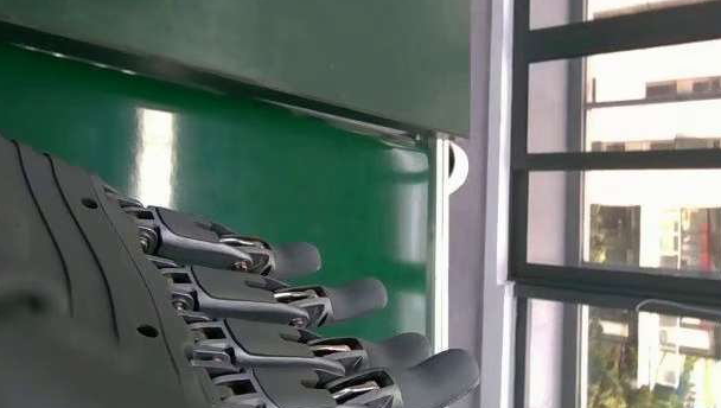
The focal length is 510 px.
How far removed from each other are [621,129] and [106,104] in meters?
2.495

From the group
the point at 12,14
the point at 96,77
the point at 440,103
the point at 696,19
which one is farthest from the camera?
the point at 696,19

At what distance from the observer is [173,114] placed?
397 mm

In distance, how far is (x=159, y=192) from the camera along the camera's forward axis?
1.282 feet

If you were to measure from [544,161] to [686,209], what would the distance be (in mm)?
654

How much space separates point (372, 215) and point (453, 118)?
0.513 ft

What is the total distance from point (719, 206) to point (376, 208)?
7.266 feet

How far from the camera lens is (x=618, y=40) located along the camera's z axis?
2.310 m

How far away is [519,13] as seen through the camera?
8.419 ft

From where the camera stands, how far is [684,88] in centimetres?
224.0

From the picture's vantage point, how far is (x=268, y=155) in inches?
18.68

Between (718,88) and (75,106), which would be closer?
(75,106)

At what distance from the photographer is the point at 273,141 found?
0.479 meters

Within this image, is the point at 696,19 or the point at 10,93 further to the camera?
the point at 696,19

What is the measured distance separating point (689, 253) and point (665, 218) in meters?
0.177

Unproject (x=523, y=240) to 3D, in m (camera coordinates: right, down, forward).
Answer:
(0.848, 0.187, 2.650)

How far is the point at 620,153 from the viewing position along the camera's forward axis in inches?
93.74

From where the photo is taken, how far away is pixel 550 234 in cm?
257.0

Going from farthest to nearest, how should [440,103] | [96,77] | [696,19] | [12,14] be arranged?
[696,19], [440,103], [96,77], [12,14]

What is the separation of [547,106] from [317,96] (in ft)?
7.796

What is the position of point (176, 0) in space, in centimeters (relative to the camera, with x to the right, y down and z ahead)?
(-11.6, -12.8, 31.8)

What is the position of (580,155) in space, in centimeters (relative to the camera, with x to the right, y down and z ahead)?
(107.7, -23.6, 248.0)

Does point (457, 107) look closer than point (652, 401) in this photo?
Yes
